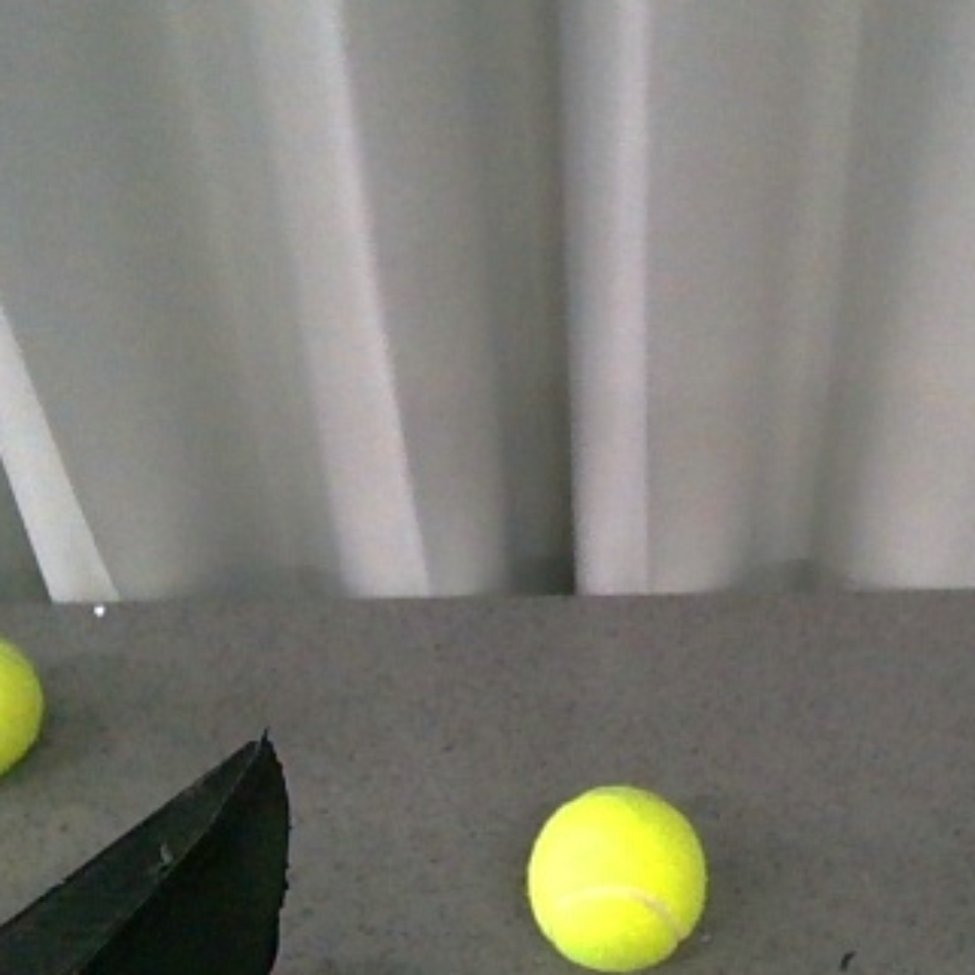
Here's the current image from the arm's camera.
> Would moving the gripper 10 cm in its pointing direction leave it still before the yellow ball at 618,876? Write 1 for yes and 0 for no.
1
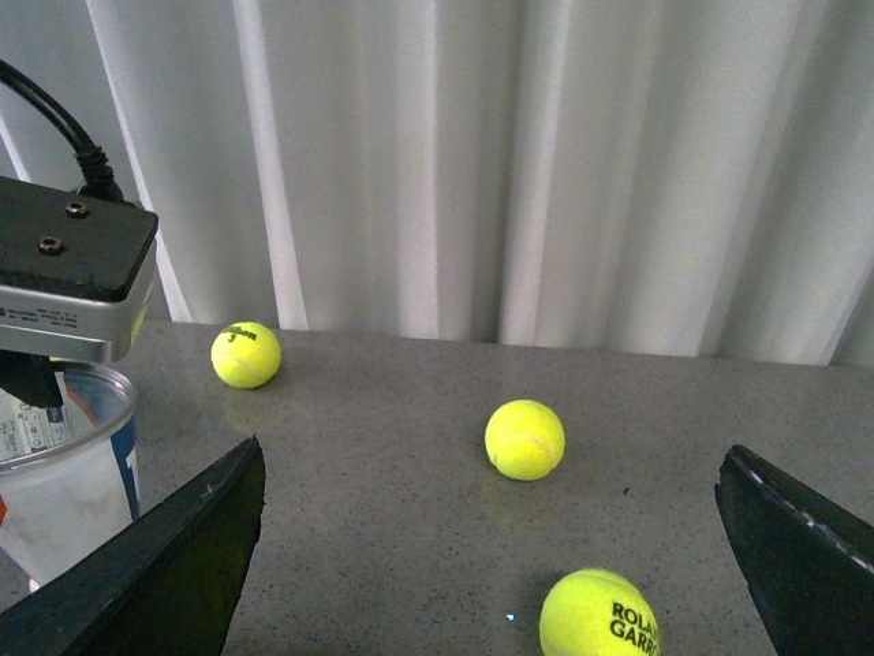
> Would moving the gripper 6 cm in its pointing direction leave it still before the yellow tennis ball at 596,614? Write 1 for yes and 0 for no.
1
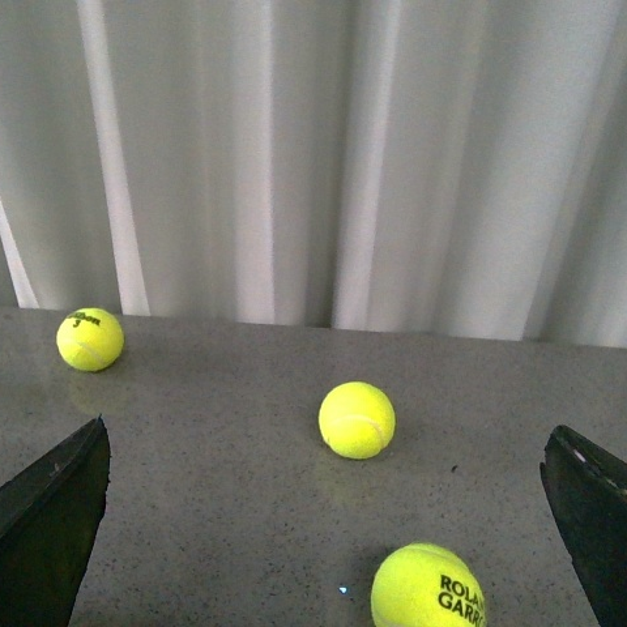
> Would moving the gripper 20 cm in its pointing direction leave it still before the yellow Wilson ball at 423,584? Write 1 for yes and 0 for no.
0
